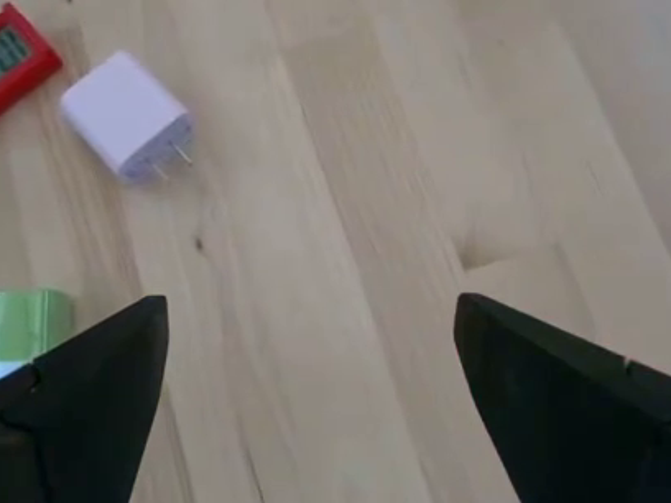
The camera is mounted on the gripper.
The white plug adapter is located 15.8 centimetres from the end effector's fingertips.
From the fingertips, the distance to the green block comes to 14.7 centimetres.
